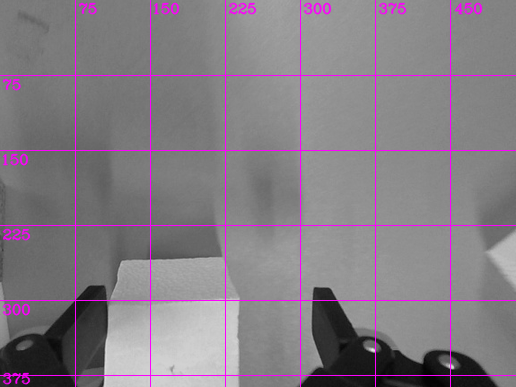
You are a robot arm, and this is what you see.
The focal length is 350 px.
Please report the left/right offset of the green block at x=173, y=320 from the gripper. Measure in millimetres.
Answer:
Estimate: 15 millimeters left.
